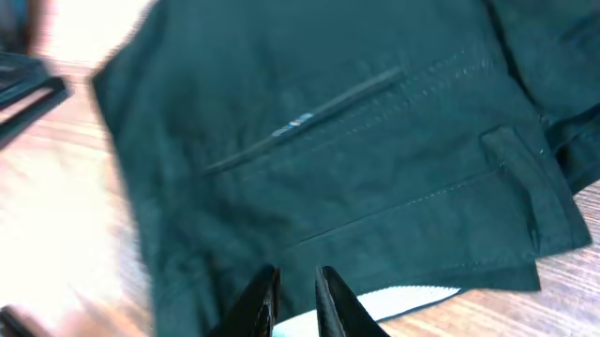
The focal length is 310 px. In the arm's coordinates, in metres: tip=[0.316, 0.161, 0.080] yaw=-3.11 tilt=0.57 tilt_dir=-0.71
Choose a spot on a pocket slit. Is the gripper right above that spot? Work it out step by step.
Pocket slit: pixel (309, 123)
Spot straight below the gripper: (363, 222)
Gap right in the picture ≈ -0.034 m
Gap up in the picture ≈ 0.057 m
Picture right, in the arm's axes = (cos(yaw), sin(yaw)) = (cos(-3.11), sin(-3.11)) = (-1.000, -0.032)
Picture up, in the arm's axes = (-sin(yaw), cos(yaw)) = (0.032, -1.000)
Move = gap right × picture right + gap up × picture up = -0.034 × (-1.000, -0.032) + 0.057 × (0.032, -1.000) = (0.036, -0.056) m
Goal = tip + move = (0.316, 0.161) + (0.036, -0.056) = (0.352, 0.105) m
Distance to move = √(0.036² + (-0.056)²) = 0.067 m
Lined up (within 0.02 m)? 0.067 ≥ 0.02, so no
